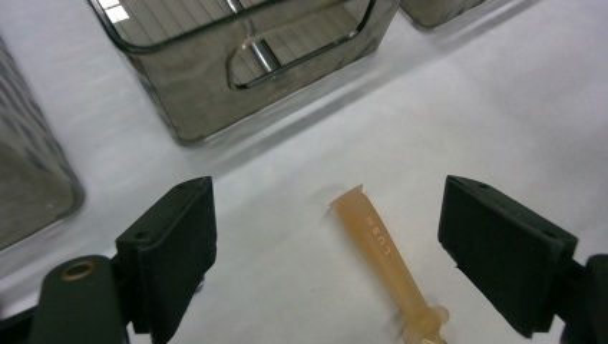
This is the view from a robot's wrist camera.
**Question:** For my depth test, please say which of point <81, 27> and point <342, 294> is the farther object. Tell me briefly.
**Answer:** Point <81, 27> lies farther out.

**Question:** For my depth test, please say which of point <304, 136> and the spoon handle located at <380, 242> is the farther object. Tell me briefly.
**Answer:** Point <304, 136> lies farther out.

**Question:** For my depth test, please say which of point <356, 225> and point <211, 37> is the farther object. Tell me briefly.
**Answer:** Point <356, 225> lies farther out.

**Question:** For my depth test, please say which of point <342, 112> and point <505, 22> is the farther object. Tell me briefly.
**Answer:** Point <505, 22> lies farther out.

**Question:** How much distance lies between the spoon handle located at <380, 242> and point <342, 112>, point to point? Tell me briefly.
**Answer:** 8.4 centimetres

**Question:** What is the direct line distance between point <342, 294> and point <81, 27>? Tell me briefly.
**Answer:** That's roughly 22.0 centimetres.

